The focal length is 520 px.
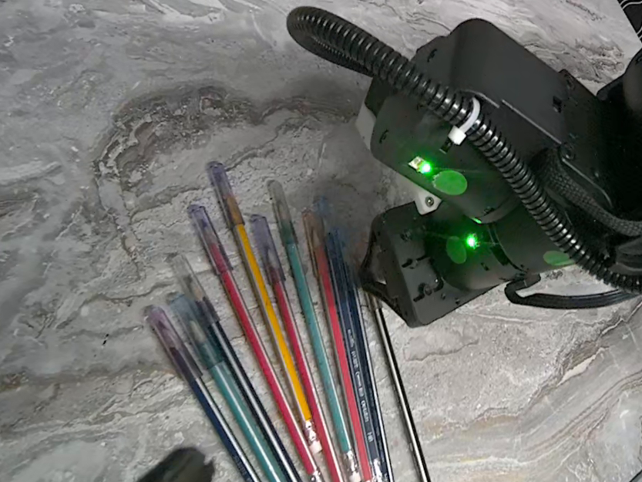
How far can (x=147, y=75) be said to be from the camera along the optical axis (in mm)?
412

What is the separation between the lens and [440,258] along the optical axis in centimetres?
29.4

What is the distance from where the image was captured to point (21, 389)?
0.325 meters

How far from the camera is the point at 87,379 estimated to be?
1.098 feet

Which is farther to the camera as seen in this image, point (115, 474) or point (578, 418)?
point (578, 418)

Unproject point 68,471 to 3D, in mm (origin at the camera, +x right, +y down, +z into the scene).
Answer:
(-119, 107, 318)

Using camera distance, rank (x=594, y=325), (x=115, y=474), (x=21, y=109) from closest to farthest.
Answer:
(x=115, y=474)
(x=21, y=109)
(x=594, y=325)

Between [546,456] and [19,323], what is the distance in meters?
0.356

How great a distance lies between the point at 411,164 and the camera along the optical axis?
209 mm

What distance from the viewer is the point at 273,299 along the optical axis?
37.9 centimetres

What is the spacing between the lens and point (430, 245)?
298mm

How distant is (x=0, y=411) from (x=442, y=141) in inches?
10.27

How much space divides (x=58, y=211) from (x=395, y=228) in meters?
0.202

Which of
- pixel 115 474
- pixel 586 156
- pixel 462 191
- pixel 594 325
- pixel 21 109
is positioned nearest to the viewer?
pixel 586 156

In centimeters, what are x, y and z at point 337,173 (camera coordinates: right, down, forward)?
(1.7, -5.2, 42.9)

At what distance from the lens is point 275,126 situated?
428mm

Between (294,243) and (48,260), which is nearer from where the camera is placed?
(48,260)

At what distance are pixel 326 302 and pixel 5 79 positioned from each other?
23.9cm

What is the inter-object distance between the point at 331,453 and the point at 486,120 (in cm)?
24.2

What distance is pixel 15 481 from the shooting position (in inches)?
12.27

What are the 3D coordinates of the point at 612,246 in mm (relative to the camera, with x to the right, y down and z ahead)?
(117, 3, 188)

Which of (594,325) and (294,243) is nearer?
(294,243)

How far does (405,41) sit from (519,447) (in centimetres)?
37.0
